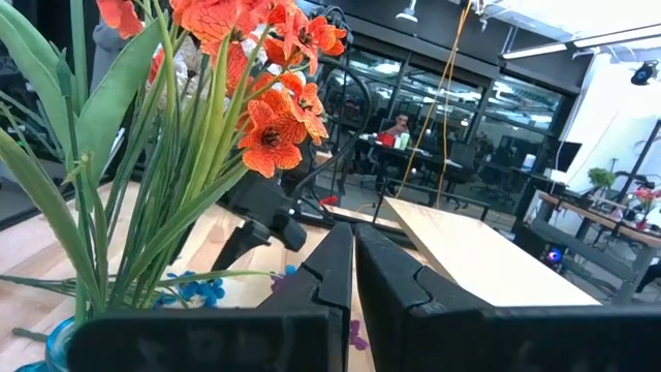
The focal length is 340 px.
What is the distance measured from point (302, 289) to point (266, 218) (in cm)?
32.0

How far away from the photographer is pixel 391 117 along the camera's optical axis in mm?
4190

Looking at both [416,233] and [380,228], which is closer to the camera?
[416,233]

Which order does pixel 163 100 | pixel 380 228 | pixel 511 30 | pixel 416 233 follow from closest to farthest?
pixel 163 100 < pixel 416 233 < pixel 380 228 < pixel 511 30

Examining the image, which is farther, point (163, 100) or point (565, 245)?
point (565, 245)

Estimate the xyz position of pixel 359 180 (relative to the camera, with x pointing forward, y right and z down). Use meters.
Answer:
(3.858, 0.365, -0.031)

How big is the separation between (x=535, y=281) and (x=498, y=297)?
104mm

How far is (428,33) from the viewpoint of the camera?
154.25 inches

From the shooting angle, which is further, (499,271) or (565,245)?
(565,245)

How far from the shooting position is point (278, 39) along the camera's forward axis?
154 millimetres

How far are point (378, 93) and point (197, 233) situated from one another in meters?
3.84

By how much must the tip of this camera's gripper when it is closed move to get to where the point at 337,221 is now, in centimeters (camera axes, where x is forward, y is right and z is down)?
(67.0, 1.1, 7.0)

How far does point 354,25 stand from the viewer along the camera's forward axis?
3.90 m

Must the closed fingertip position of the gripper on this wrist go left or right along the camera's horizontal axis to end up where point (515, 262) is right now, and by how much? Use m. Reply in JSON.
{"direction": "right", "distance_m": 0.238}

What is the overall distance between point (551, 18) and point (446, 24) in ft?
3.40

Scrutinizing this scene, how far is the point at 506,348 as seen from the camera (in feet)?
0.12

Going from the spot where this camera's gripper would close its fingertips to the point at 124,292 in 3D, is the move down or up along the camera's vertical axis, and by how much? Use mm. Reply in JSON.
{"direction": "down", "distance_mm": 40}

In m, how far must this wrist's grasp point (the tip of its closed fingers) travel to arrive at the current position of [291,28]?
0.10

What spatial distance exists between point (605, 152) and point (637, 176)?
0.51 m

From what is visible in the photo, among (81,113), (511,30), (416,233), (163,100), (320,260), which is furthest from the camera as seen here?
(511,30)

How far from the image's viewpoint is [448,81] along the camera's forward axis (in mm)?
4082

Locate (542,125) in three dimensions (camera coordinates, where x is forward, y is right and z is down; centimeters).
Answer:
(421.5, 271.4, -72.5)

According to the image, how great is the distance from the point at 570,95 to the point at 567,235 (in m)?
1.98

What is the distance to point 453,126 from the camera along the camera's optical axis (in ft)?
13.80

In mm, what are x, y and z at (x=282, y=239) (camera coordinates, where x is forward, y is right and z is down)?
(385, -52, 64)

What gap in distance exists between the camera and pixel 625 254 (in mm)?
2876

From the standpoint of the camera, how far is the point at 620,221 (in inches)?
111.83
